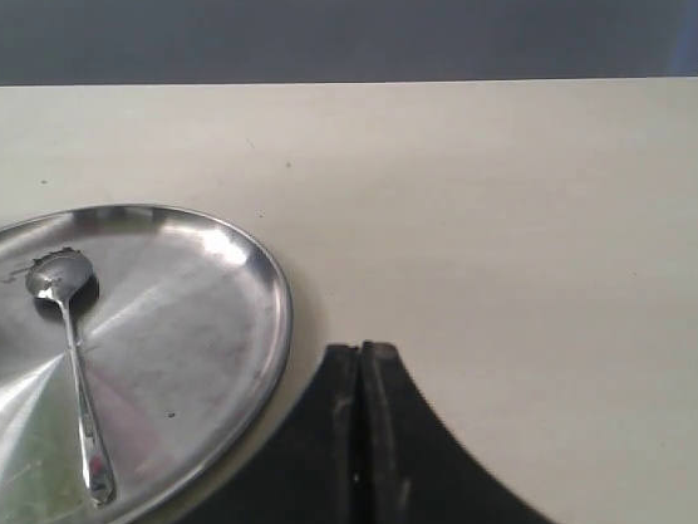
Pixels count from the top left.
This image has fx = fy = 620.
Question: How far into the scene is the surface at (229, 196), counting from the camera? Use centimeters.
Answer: 48.2 centimeters

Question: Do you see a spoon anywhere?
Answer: yes

